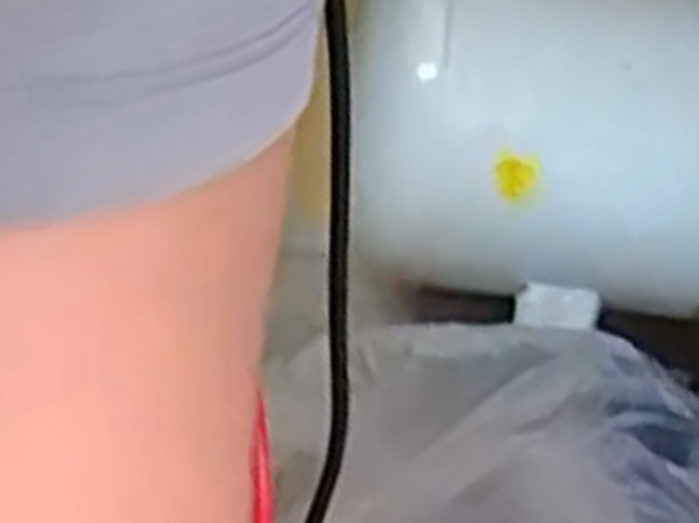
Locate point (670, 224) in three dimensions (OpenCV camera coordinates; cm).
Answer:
(27.8, -3.3, 121.1)

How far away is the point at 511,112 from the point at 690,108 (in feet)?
0.53

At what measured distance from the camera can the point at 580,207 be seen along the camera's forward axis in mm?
1240

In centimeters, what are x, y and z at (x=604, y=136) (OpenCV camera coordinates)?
(22.2, -10.9, 122.5)

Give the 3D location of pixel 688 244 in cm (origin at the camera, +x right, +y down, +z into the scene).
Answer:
(29.4, -1.5, 120.8)

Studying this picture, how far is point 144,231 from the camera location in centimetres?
21.5

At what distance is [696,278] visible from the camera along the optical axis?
121.2cm

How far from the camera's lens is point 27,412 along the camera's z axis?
0.21m

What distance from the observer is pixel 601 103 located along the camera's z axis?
1.22 metres

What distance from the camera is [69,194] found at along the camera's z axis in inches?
8.08

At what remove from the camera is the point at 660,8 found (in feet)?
3.96

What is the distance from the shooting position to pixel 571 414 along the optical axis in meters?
1.01

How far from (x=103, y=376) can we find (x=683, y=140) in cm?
104.2

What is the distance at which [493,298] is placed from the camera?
1.27 meters
